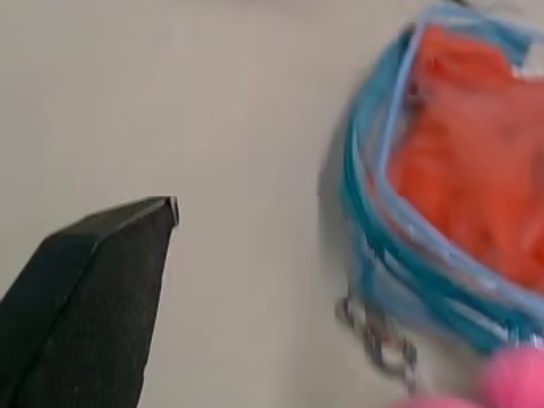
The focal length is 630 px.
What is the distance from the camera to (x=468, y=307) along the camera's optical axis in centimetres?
20.4

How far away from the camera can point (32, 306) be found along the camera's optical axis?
0.066 meters

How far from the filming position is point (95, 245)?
74 millimetres

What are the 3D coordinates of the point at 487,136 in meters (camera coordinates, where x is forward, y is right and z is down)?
(0.284, 0.101, -0.032)

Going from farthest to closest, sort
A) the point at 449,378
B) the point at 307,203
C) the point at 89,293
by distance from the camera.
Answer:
the point at 307,203
the point at 449,378
the point at 89,293

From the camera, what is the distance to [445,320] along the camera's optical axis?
0.210 meters

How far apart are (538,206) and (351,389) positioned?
0.366 ft

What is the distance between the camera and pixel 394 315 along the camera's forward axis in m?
0.218

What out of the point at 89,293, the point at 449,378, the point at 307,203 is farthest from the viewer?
the point at 307,203

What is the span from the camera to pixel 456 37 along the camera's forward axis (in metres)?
0.380

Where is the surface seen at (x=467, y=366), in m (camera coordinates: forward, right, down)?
(0.204, 0.065, 0.054)

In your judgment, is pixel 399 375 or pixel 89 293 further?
pixel 399 375

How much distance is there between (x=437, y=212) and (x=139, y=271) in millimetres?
168

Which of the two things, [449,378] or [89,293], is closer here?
[89,293]

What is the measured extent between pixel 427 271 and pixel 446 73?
0.170 metres

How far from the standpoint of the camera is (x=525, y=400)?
16.4cm

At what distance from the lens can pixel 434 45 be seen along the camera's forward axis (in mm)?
367

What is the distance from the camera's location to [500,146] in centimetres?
27.8

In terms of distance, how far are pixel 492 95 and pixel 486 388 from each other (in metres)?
0.195

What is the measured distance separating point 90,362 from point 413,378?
14.9 centimetres

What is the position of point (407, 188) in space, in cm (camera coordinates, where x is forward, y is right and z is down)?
(24.2, 5.3, -0.6)

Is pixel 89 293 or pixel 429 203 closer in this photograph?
pixel 89 293

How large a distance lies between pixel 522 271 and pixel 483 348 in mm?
34
